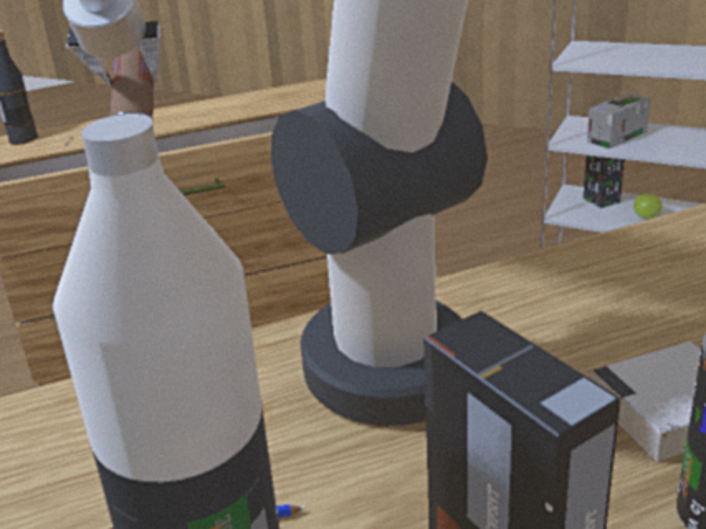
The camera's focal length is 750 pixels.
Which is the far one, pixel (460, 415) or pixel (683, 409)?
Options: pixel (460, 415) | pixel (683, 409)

pixel (683, 409)

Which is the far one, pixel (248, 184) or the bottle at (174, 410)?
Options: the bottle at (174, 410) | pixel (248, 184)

pixel (248, 184)

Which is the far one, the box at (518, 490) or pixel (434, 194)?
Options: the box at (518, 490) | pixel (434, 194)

pixel (434, 194)

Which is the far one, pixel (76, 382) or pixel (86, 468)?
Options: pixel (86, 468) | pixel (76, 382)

pixel (86, 468)

